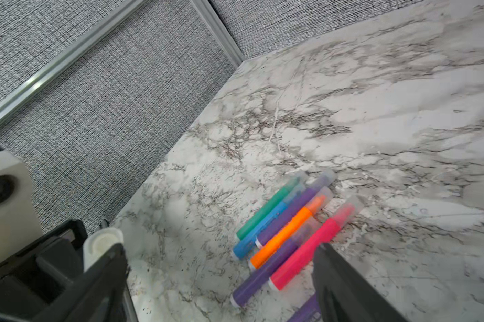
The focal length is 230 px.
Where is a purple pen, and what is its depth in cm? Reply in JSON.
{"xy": [327, 176], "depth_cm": 30.0}
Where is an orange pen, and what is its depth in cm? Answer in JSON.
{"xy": [323, 196], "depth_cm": 28.7}
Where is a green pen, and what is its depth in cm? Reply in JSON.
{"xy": [300, 176], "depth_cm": 33.3}
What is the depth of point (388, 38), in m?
0.424
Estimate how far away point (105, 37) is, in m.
0.710
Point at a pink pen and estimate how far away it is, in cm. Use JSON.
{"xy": [291, 267], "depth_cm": 25.2}
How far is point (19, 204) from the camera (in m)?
0.153
